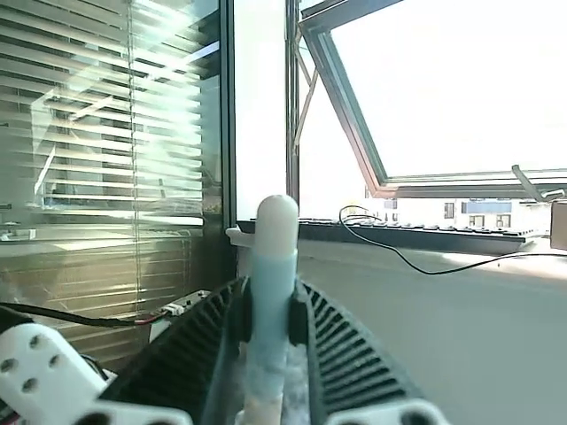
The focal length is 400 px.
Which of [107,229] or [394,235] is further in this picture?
[107,229]

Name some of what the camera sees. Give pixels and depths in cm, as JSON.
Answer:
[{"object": "pen", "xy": [277, 231], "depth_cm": 11.4}]

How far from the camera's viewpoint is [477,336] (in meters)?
0.467

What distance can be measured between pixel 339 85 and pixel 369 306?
23.59 inches

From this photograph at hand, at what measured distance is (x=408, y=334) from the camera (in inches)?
20.97

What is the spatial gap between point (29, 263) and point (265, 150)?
1.536ft

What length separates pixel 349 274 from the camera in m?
0.595

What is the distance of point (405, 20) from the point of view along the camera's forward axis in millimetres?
812

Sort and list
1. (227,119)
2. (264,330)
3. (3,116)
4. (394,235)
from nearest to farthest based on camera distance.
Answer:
(264,330)
(394,235)
(3,116)
(227,119)

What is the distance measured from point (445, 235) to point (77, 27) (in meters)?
0.627

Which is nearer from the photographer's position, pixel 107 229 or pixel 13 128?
pixel 13 128

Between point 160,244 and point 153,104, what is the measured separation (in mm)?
254

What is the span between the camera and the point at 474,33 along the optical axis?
0.741 metres

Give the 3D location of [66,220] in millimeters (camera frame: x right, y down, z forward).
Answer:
(-357, 12, 631)

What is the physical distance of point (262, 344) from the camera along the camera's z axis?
12.3 cm

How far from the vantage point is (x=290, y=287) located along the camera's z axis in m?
0.121

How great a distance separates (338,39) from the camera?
37.20 inches

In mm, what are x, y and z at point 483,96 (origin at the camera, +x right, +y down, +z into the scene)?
(377, -231, 798)
